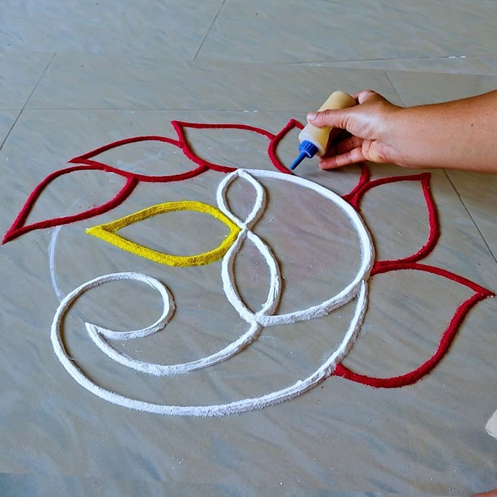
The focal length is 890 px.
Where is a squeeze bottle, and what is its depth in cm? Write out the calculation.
Pixel: (320, 134)
Edges: (292, 169), (345, 92)
Apparent size = √((345 − 292)² + (169 − 92)²) = 93 px
Physical size ≈ 11.9 cm
Depth = focal length × physical size ÷ apparent size = 890 × 11.9 ÷ 93 = 113.9 cm
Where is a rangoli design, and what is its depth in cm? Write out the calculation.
Pixel: (229, 278)
Edges: (3, 241), (492, 295)
Apparent size = √((492 − 3)² + (295 − 241)²) = 492 px
Physical size ≈ 56.3 cm
Depth = focal length × physical size ÷ apparent size = 890 × 56.3 ÷ 492 = 101.8 cm
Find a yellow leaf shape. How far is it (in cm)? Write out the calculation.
Pixel: (163, 256)
Edges: (86, 231), (237, 235)
Apparent size = √((237 − 86)² + (235 − 231)²) = 151 px
Physical size ≈ 18.0 cm
Depth = focal length × physical size ÷ apparent size = 890 × 18.0 ÷ 151 = 106.1 cm
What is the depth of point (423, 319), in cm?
98.7
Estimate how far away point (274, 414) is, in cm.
91.1
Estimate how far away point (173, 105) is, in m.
1.278
